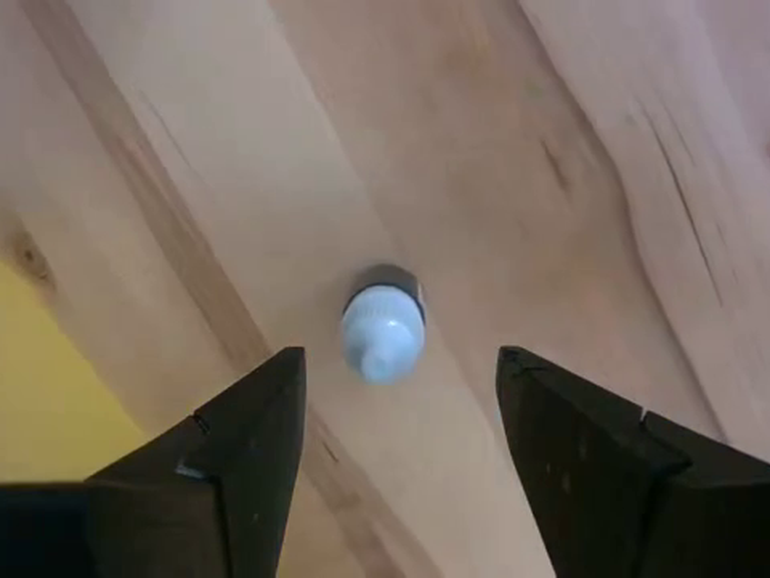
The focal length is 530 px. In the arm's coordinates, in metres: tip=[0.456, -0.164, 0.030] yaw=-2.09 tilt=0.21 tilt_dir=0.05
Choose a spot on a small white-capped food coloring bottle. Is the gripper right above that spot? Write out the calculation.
Small white-capped food coloring bottle: at (382, 326)
Spot straight below the gripper: (417, 334)
Error right in the image ≈ -0.007 m
Error up in the image ≈ 0.014 m
Image right, in the arm's axes = (cos(yaw), sin(yaw)) = (cos(-2.09), sin(-2.09)) = (-0.496, -0.868)
Image up, in the arm's axes = (-sin(yaw), cos(yaw)) = (0.868, -0.496)
Move = error right * image right + error up * image up = -0.007 * (-0.496, -0.868) + 0.014 * (0.868, -0.496) = (0.016, -0.001) m
New position = tip + move = (0.456, -0.164) + (0.016, -0.001) = (0.472, -0.165) m
Distance to move = sqrt(0.016^2 + (-0.001)^2) = 0.016 m
Lined up (within 0.02 m)? 0.016 < 0.02, so yes
